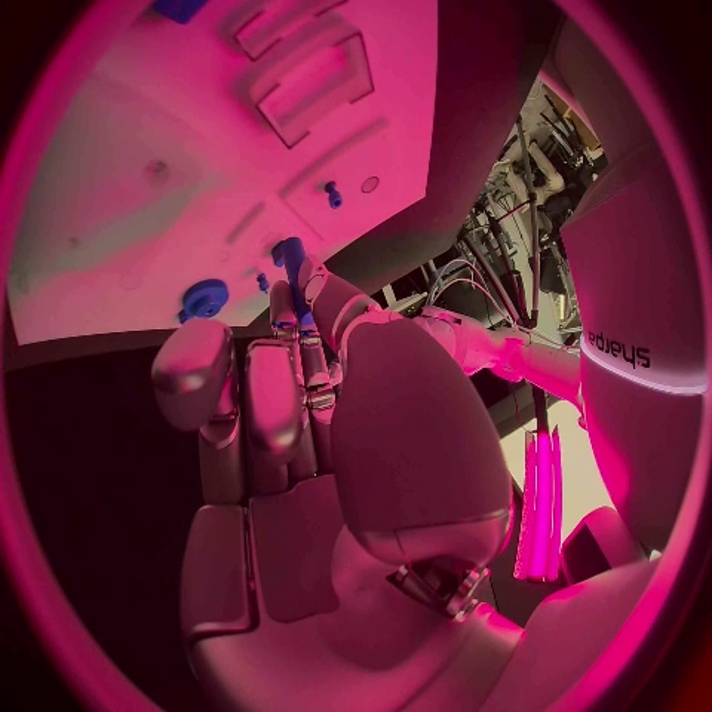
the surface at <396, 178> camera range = 20.3 centimetres
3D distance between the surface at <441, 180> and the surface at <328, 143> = 20.7 centimetres
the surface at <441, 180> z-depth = 24.1 centimetres
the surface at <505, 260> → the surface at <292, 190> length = 75.2 centimetres
